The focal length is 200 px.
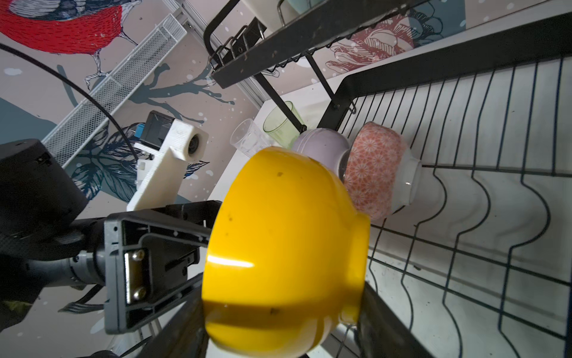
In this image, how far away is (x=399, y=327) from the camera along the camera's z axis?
0.212 feet

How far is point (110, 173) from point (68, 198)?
473 mm

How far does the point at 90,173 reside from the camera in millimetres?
517

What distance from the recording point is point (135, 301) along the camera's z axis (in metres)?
0.119

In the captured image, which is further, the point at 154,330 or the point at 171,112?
the point at 171,112

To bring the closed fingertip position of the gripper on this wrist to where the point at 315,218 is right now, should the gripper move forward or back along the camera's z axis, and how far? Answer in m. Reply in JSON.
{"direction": "back", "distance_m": 0.017}

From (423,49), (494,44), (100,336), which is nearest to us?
(494,44)

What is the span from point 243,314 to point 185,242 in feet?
0.255

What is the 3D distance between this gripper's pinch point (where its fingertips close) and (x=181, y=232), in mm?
79

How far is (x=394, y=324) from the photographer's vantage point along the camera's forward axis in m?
0.066

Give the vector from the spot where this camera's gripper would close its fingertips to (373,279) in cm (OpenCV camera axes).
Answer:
(10.8, 6.6, 14.8)

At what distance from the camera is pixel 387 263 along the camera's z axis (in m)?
0.242

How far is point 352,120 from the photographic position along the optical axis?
0.395m

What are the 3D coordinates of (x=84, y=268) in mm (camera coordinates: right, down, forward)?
(-161, 69, 160)

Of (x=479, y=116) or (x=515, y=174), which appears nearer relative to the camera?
(x=515, y=174)

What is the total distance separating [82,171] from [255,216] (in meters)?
0.663

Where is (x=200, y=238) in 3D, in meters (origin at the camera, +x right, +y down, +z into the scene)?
(-0.057, 0.039, 0.134)

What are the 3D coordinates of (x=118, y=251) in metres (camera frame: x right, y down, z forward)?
(-0.099, 0.041, 0.118)

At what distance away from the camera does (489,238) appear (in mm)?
197

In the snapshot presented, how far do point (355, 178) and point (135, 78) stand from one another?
0.621 metres

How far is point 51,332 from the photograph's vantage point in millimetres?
485

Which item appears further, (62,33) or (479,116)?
(62,33)

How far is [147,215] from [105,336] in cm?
70.5

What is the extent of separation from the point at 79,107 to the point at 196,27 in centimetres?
39.3

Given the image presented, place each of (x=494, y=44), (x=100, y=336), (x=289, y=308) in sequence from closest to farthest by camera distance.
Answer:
(x=289, y=308), (x=494, y=44), (x=100, y=336)

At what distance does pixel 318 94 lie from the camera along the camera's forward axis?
564mm

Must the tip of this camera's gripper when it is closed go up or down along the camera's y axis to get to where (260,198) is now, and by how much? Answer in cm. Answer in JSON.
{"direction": "up", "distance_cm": 4.2}
